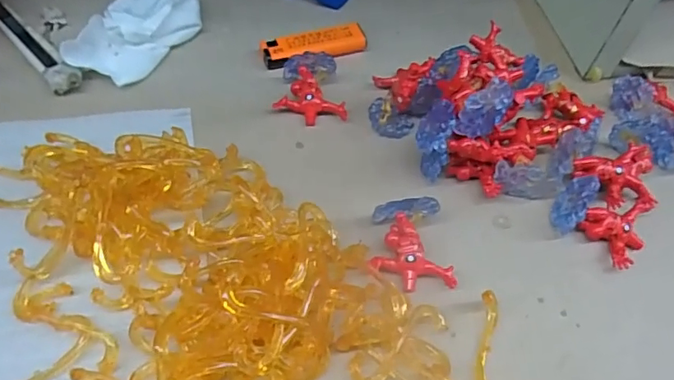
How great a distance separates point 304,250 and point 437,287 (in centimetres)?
8.0

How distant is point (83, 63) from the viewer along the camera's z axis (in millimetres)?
359

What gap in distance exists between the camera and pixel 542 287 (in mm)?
297

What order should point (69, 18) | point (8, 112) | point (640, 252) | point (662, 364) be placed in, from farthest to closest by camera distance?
point (69, 18) → point (8, 112) → point (640, 252) → point (662, 364)

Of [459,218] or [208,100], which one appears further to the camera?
[208,100]

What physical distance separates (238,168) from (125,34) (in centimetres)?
14.6

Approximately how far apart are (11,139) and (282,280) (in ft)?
0.709

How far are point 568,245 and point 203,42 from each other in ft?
0.995

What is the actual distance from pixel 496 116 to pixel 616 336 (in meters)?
0.138

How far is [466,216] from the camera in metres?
0.321

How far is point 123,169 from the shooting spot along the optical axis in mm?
292

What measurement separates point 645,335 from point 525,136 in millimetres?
132

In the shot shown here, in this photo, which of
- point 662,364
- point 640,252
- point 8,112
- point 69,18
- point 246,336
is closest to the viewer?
point 246,336

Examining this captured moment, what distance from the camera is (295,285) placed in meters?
0.256

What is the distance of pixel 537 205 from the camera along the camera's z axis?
330 millimetres

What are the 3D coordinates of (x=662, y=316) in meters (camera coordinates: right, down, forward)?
(0.181, 0.070, 0.290)

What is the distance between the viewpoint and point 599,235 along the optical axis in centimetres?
30.7

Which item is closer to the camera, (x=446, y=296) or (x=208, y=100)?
(x=446, y=296)

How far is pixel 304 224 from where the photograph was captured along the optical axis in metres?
0.280

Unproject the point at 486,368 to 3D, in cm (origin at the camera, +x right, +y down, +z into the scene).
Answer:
(7.6, 9.1, 26.6)

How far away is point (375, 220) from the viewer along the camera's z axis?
1.020 feet

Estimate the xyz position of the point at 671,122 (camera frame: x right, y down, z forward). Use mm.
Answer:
(219, -44, 340)
